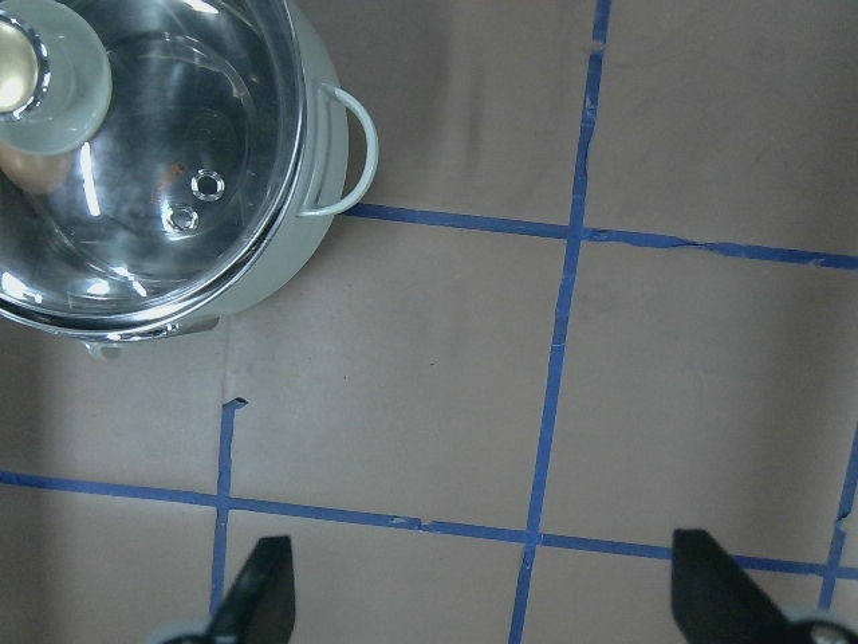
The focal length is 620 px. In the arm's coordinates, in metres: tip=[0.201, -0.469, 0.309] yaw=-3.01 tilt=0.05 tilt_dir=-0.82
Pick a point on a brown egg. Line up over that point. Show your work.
Brown egg: pixel (36, 175)
Where the gripper would land: (461, 369)
Gap right in the image ≈ -0.268 m
Gap up in the image ≈ 0.139 m
Image right, in the arm's axes = (cos(yaw), sin(yaw)) = (cos(-3.01), sin(-3.01)) = (-0.991, -0.131)
Image up, in the arm's axes = (-sin(yaw), cos(yaw)) = (0.131, -0.991)
Move = gap right × image right + gap up × image up = -0.268 × (-0.991, -0.131) + 0.139 × (0.131, -0.991) = (0.284, -0.103) m
Target = tip + move = (0.201, -0.469) + (0.284, -0.103) = (0.485, -0.572) m
Distance to move = √(0.284² + (-0.103)²) = 0.302 m
Lined up before the move (within 0.02 m)? 0.302 ≥ 0.02, so no
